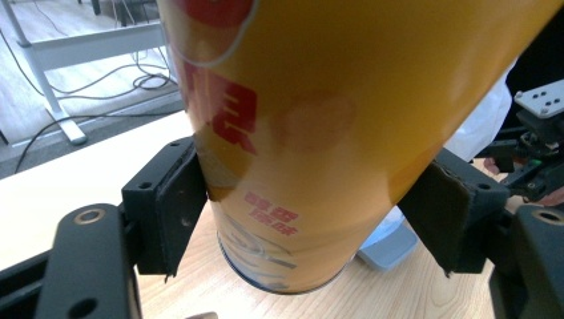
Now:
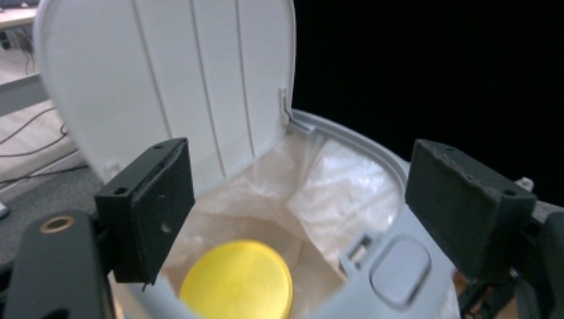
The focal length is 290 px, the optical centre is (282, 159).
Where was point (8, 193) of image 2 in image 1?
[88, 126]
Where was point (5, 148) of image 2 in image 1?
[89, 91]
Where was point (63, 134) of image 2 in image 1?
[134, 87]
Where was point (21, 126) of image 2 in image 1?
[103, 76]
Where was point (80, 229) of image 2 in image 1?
on the gripper
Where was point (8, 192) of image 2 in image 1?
[88, 125]
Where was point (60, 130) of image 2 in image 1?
[133, 84]
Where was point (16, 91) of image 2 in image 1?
[106, 40]
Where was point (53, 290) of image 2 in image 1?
on the gripper
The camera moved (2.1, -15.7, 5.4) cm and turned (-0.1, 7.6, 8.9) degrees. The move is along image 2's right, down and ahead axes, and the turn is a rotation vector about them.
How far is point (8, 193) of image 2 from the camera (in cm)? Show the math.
In image 1: (88, 126)
Lens distortion: small
With the camera's turn undone = (88, 126) rotated by (0.1, -7.6, -8.9) degrees = (23, 159)
Shift in y = 159 - 193 = -34 px
Pixels from centre = 159 - 159 = 0 px
Depth = (focal length * move down - pixels from centre * move ahead) / shift = (290 * (-15.7) - 0 * 5.4) / (-34) = (-4553 - 0) / (-34) = -4553 / (-34) = 133.9 cm
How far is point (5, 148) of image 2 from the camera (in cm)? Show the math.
In image 1: (89, 91)
Lens distortion: small
With the camera's turn undone = (89, 91) rotated by (0.1, -7.6, -8.9) degrees = (18, 120)
Shift in y = 120 - 148 = -28 px
Pixels from centre = 120 - 159 = -39 px
Depth = (focal length * move down - pixels from centre * move ahead) / shift = (290 * (-15.7) - (-39) * 5.4) / (-28) = (-4553 - (-210.6)) / (-28) = -4342.4 / (-28) = 155.1 cm
